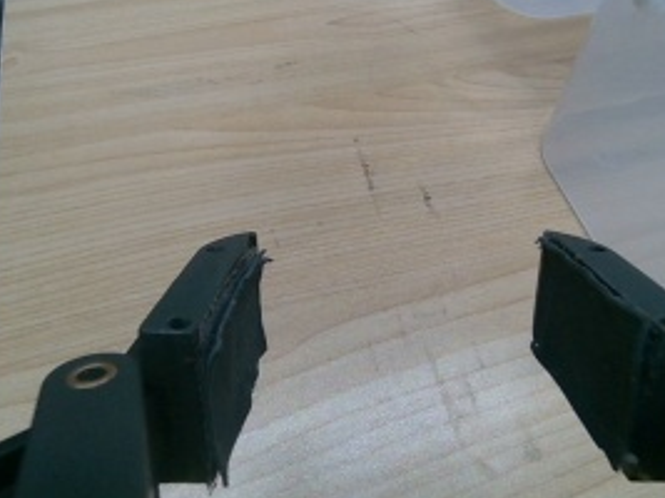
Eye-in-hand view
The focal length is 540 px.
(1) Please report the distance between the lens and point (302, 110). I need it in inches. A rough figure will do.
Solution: 10
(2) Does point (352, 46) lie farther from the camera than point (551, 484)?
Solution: Yep
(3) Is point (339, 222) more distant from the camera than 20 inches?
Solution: Nope
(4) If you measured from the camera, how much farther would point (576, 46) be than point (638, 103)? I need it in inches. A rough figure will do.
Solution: 4
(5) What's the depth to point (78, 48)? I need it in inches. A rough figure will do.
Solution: 10
